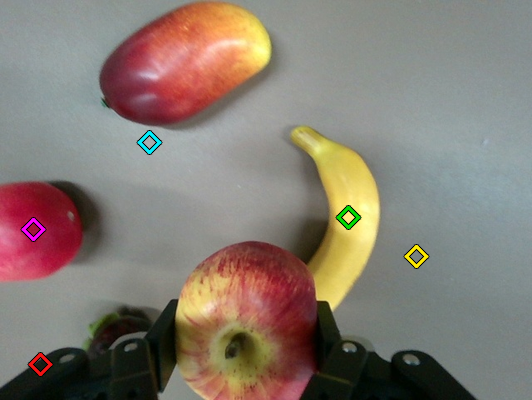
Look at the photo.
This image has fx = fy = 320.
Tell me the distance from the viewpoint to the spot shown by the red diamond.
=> It's about 103 mm away.
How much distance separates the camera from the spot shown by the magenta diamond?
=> Maybe 217 mm.
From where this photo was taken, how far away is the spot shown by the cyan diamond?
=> 266 mm, roughly.
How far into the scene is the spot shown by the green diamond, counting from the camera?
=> 240 mm from the camera.
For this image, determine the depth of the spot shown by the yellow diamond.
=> Approximately 288 mm.
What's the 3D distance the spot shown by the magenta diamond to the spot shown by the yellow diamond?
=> That's roughly 303 mm.
